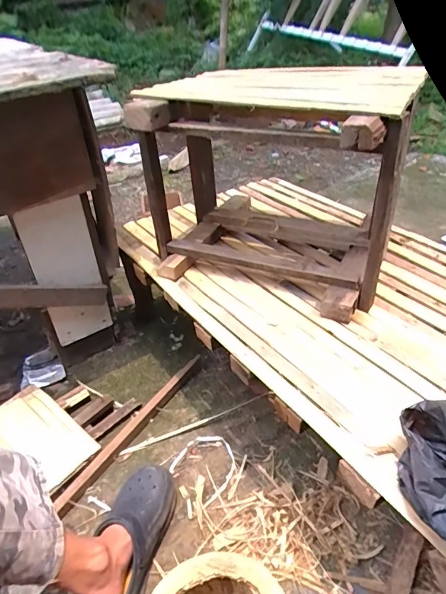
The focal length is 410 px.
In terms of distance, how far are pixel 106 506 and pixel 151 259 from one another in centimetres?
58.7

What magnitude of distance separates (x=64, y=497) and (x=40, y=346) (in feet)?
1.781

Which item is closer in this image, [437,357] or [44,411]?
[437,357]

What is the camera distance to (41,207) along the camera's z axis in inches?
35.73

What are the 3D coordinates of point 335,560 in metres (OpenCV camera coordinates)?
(0.210, 0.490, 0.762)

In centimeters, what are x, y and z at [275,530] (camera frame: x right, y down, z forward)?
(10.2, 45.5, 80.0)

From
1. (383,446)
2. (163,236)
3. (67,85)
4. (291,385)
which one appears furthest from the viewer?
(163,236)

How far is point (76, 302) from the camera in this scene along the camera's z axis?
1081 millimetres

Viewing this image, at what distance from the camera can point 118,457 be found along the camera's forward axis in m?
0.959

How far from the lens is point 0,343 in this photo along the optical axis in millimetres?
1284

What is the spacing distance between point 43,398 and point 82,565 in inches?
19.83

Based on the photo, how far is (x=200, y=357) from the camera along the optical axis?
1.223 metres

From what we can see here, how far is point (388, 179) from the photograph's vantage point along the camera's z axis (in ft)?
2.216

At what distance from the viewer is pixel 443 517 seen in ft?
1.485

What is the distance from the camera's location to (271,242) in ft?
3.460

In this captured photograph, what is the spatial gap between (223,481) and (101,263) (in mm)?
622

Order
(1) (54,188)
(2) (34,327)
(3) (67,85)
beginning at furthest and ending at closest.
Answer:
1. (2) (34,327)
2. (1) (54,188)
3. (3) (67,85)

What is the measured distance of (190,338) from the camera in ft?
4.189

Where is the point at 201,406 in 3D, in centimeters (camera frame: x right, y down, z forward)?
(-5.7, 28.6, 107.3)

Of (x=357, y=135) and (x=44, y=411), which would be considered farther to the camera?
(x=44, y=411)

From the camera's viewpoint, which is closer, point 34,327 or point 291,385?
point 291,385

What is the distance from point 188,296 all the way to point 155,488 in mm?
404

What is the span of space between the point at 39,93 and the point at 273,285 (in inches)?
23.43
